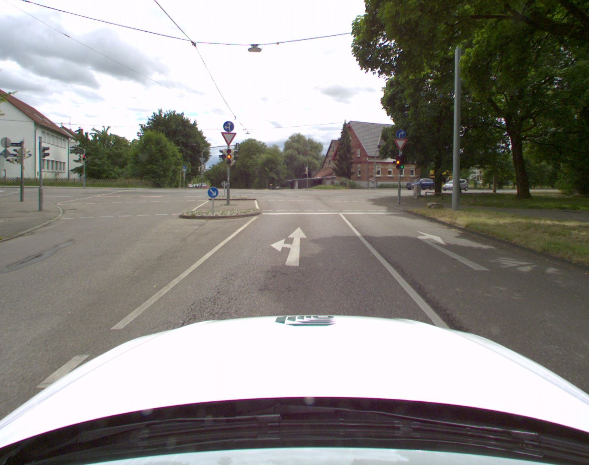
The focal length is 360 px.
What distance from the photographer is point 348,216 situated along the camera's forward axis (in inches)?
571

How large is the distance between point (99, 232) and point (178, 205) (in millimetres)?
8878

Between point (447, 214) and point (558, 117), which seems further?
point (558, 117)

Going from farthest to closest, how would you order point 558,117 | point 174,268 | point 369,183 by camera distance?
point 369,183, point 558,117, point 174,268

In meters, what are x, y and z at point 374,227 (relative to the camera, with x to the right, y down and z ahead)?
(2.58, -0.19, 11.54)

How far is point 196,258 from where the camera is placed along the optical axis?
6.90 metres

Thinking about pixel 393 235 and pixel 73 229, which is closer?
pixel 393 235

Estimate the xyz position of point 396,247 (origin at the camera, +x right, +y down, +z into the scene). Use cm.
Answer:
(229, 32, 811)

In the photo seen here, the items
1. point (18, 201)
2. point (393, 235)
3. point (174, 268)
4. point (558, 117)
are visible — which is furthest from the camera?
point (18, 201)

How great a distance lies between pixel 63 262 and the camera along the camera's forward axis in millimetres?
6794

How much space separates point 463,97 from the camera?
17861mm

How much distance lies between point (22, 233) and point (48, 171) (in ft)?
140

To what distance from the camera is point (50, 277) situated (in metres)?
5.85

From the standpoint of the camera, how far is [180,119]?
63762 mm

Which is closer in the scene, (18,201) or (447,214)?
(447,214)

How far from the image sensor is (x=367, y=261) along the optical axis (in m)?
6.75

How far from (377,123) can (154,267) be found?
185 feet

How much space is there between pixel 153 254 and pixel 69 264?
141 cm

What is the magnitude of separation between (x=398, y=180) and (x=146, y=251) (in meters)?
50.9

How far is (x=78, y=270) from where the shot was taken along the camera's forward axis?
244 inches

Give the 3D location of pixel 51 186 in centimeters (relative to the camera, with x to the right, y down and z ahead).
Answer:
(-2406, -461, 3550)

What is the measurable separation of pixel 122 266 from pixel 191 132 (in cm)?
6177

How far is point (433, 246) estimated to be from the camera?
8391mm
